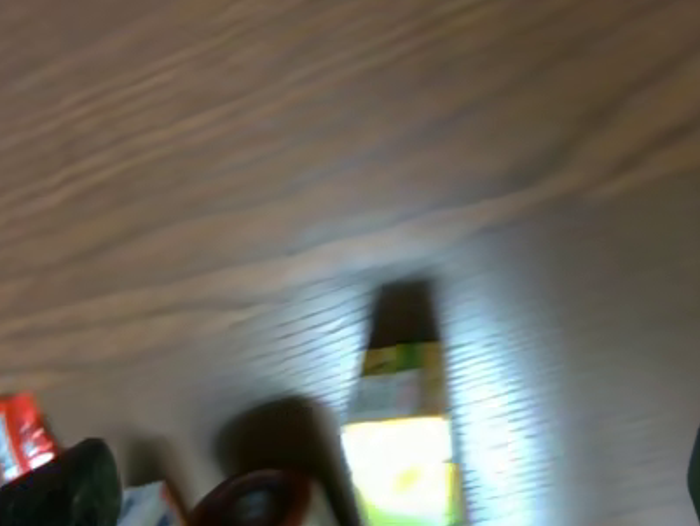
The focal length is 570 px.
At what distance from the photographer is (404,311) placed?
0.249 m

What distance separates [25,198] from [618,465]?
0.975 ft

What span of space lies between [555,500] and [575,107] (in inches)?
7.46

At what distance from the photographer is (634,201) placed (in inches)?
8.57

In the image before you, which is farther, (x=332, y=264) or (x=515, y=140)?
(x=332, y=264)

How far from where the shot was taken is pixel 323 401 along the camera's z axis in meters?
0.271

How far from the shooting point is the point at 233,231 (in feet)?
0.812

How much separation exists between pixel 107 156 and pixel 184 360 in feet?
0.322

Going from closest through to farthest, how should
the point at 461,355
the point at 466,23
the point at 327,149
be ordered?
the point at 466,23, the point at 327,149, the point at 461,355

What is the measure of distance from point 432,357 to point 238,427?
0.108 meters

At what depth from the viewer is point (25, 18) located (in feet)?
0.751

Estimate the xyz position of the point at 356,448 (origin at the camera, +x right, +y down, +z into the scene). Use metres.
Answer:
(0.003, 0.069, 0.211)

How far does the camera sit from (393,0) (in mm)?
206

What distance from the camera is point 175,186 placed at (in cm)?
24.4

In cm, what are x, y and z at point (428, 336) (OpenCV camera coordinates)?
(3.5, 3.3, 25.1)

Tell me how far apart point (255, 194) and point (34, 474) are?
16.9 cm

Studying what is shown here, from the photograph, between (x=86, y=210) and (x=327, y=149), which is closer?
(x=327, y=149)

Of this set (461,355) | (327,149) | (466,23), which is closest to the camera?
(466,23)

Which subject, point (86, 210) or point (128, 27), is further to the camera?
point (86, 210)

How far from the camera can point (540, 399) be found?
0.254 m

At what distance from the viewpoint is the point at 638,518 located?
0.886 ft

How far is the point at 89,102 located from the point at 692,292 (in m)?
0.260

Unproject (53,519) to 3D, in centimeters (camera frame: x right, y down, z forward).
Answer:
(-4.1, 3.6, 8.1)
